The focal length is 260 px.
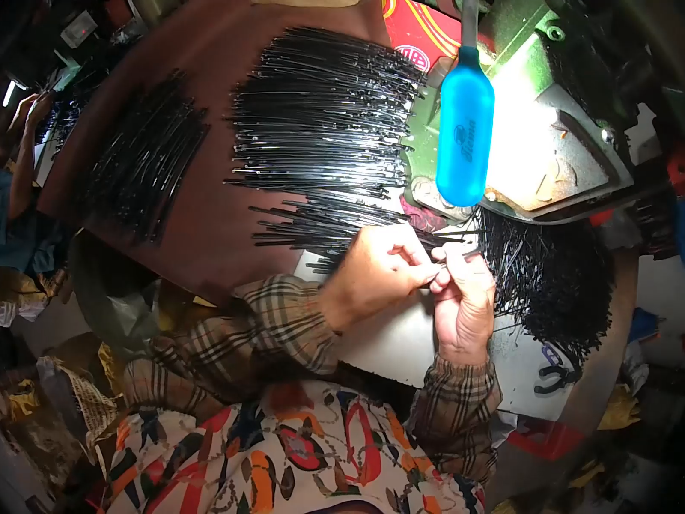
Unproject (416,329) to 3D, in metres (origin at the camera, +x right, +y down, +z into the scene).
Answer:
(0.096, 0.092, 0.319)

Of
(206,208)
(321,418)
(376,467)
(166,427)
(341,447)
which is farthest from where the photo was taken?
(206,208)

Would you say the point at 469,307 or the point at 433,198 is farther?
the point at 433,198

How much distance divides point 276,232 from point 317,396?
22.5 centimetres

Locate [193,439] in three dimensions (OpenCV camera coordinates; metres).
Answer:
(-0.119, 0.146, 0.148)

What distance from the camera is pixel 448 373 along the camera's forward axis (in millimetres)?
266

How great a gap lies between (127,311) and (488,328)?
0.61m

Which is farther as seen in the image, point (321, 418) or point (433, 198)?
point (433, 198)

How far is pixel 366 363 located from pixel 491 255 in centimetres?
23.0

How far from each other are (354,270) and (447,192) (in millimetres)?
112

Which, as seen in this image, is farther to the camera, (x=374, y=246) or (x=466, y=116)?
(x=374, y=246)

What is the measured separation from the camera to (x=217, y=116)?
315 millimetres

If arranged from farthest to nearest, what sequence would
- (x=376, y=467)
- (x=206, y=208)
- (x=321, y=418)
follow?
(x=206, y=208) > (x=321, y=418) > (x=376, y=467)

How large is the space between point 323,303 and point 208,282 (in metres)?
0.17

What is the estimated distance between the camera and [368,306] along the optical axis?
212 mm

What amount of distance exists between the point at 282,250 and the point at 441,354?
0.23 m

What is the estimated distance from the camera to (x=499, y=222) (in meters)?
0.34

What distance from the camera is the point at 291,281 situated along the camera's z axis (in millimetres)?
233

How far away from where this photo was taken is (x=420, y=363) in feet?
1.03

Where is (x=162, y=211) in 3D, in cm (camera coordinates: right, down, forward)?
(-24.4, -6.6, 29.3)

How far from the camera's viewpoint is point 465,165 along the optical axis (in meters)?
0.12

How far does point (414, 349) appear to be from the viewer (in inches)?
12.41

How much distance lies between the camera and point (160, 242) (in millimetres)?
290
